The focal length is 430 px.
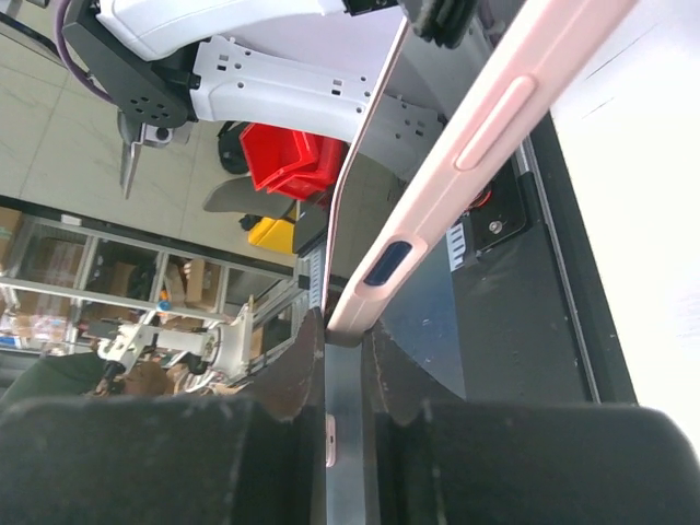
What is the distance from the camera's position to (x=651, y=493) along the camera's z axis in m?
0.029

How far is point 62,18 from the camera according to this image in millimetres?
302

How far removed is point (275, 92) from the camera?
1.254ft

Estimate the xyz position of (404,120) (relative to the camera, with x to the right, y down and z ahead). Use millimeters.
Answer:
(53, -148, 428)

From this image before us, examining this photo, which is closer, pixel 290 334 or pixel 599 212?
pixel 599 212

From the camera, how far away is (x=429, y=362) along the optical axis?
1.688 feet

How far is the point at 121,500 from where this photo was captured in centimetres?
2.9

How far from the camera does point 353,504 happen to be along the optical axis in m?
0.572

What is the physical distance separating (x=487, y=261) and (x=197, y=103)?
33.4 cm

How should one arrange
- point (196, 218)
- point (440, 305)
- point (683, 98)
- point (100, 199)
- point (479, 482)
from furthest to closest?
point (196, 218), point (100, 199), point (440, 305), point (683, 98), point (479, 482)

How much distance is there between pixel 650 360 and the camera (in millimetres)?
317

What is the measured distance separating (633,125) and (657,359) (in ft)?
0.660

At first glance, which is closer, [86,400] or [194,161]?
[86,400]

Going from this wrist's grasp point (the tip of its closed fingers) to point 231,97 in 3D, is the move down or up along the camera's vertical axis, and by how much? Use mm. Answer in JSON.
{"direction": "up", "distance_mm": 168}

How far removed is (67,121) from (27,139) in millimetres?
243

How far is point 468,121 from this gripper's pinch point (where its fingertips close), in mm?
94

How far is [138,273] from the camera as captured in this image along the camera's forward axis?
265.6 centimetres

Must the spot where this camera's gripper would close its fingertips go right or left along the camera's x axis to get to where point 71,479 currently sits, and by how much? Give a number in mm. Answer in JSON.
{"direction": "left", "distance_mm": 19}

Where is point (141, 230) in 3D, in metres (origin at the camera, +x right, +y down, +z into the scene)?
(-1.268, -0.228, 2.569)

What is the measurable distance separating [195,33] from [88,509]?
34.6 centimetres

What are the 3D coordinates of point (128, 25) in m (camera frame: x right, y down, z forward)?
(-0.158, -0.172, 0.299)

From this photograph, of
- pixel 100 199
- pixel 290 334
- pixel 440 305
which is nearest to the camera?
pixel 440 305

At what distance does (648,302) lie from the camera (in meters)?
0.327

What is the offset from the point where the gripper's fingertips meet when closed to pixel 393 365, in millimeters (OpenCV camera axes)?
(11, 4, -56)

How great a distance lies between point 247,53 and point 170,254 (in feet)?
8.311

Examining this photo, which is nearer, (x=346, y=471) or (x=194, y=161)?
(x=346, y=471)

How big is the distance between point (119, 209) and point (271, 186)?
2.055 meters
